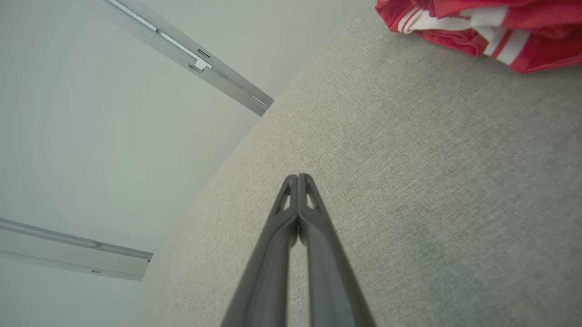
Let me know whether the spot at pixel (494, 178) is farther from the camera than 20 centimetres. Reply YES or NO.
NO
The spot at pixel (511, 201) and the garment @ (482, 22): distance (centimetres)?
They're about 9.0 centimetres apart.
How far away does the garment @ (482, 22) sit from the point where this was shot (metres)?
Approximately 0.107 metres.
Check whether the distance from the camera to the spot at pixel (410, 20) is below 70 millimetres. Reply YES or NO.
NO
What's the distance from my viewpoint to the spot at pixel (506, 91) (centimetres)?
Close to 12.6 centimetres.
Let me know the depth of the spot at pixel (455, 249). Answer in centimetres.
The depth is 11.7 centimetres.
